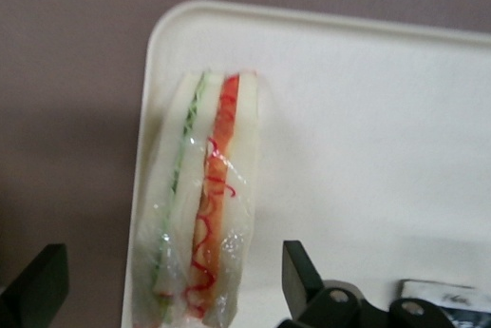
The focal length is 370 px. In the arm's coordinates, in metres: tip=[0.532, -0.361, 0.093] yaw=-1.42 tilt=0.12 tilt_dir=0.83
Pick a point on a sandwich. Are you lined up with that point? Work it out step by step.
Sandwich: pixel (201, 209)
Spot straight below the gripper: (199, 236)
Gap right in the picture ~ 0.001 m
Gap up in the picture ~ 0.012 m
Picture right, in the arm's axes = (cos(yaw), sin(yaw)) = (cos(-1.42), sin(-1.42)) = (0.150, -0.989)
Picture up, in the arm's axes = (-sin(yaw), cos(yaw)) = (0.989, 0.150)
Move = gap right * picture right + gap up * picture up = 0.001 * (0.150, -0.989) + 0.012 * (0.989, 0.150) = (0.012, 0.001) m
Target = tip + move = (0.532, -0.361) + (0.012, 0.001) = (0.544, -0.360) m
Distance to move = sqrt(0.012**2 + 0.001**2) = 0.012 m
Lined up (within 0.02 m)? 0.012 < 0.02, so yes
